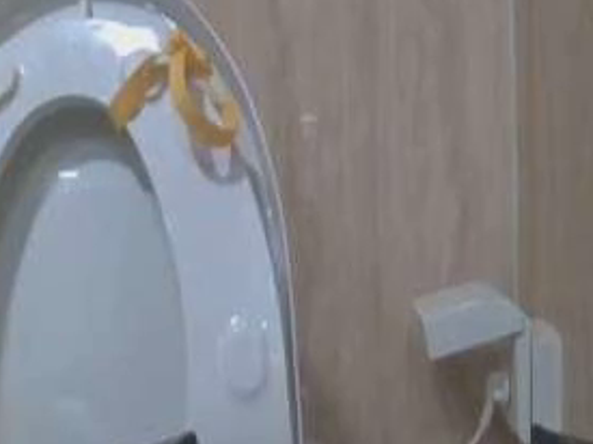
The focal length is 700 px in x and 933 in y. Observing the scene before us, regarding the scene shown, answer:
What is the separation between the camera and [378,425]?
925 millimetres

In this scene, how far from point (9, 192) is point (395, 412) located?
1.736ft

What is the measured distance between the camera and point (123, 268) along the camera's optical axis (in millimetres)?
635

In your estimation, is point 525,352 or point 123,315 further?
point 525,352

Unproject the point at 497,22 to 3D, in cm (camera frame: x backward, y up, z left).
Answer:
(-90.6, 19.7, -26.3)

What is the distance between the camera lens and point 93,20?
63.5cm

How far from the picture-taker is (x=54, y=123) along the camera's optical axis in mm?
627

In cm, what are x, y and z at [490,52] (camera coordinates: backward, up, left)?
(-90.9, 16.8, -25.5)

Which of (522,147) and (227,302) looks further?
(522,147)

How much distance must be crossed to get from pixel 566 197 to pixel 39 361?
54.5cm

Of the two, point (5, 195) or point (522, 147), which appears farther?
point (522, 147)

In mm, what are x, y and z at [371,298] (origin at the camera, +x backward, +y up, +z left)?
(-926, -76, -100)

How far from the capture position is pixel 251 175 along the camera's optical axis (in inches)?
23.17

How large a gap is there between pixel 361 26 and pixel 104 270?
0.434m

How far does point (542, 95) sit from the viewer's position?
81.1cm

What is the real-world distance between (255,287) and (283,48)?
1.317 ft

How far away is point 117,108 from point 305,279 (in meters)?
0.377

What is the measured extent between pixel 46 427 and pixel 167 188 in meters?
0.195

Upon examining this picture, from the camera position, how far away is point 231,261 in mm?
574

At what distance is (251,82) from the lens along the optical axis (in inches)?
35.67

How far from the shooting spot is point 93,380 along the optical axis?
0.627 m
